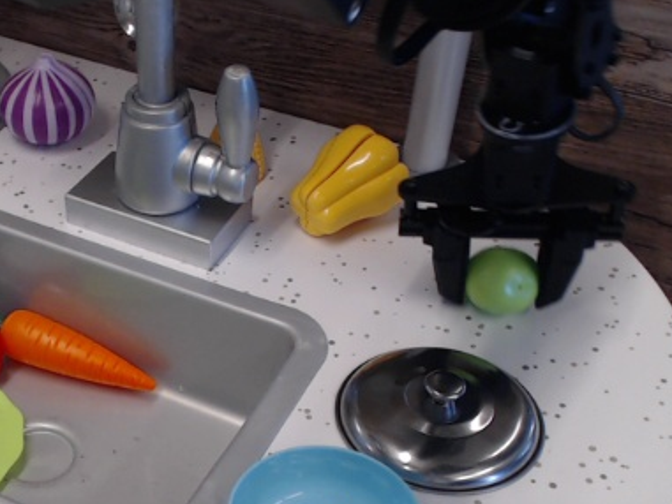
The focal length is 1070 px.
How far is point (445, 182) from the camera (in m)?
0.495
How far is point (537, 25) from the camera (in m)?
0.429
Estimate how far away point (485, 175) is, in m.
0.474
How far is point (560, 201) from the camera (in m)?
0.478
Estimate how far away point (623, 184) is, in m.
0.480
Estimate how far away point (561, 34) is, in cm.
42.4
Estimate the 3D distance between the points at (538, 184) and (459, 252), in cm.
5.1
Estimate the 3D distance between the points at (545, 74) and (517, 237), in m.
0.097
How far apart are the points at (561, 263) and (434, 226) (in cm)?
6.2
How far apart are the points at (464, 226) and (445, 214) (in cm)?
1.1
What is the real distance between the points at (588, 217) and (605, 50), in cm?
8.3
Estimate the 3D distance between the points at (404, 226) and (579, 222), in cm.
7.8
